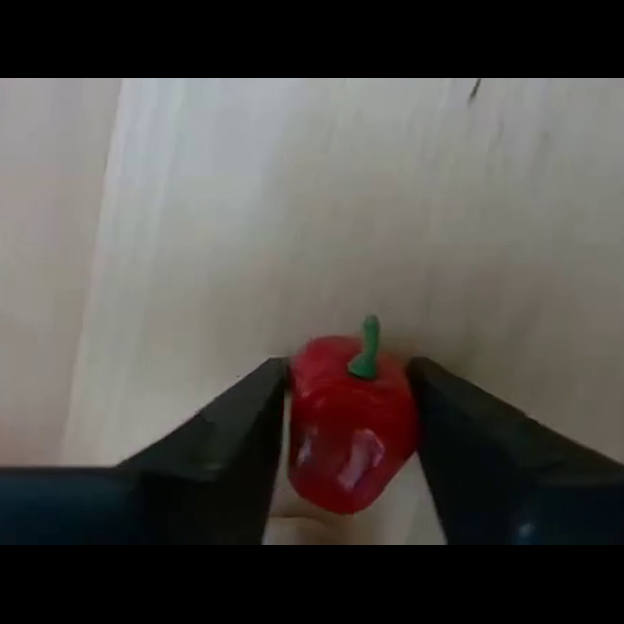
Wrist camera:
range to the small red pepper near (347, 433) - 89mm
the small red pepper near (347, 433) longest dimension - 37mm
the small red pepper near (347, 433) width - 25mm
